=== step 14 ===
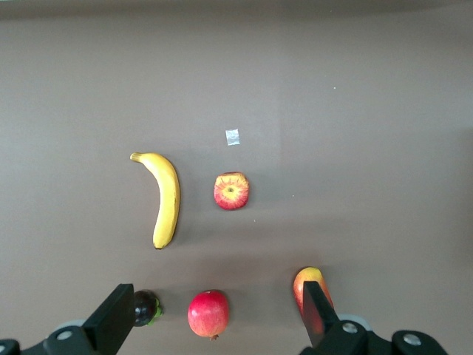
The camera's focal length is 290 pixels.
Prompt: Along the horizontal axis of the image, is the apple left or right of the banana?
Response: Right.

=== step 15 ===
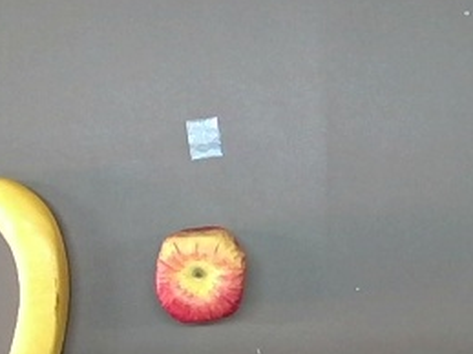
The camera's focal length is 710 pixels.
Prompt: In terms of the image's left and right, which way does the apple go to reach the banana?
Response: Left.

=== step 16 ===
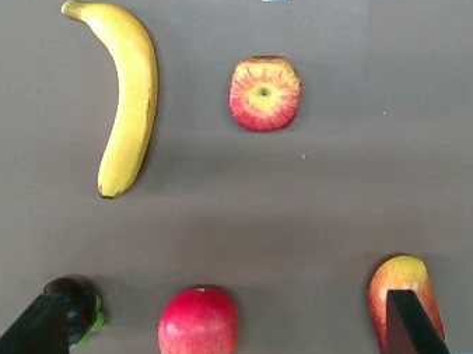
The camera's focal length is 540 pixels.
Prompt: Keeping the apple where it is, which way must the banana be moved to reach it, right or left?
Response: Right.

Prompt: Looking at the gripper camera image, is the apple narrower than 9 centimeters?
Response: Yes.

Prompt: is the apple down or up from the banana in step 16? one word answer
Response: Down.

